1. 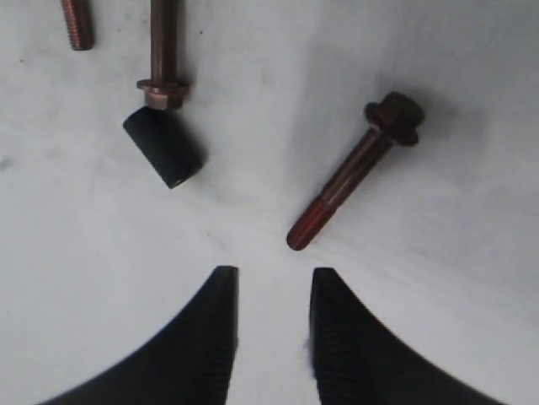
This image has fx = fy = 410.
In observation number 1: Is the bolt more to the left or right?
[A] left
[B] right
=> B
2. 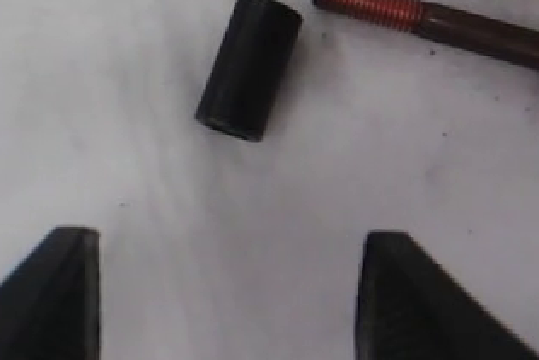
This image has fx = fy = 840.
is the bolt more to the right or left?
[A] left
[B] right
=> B
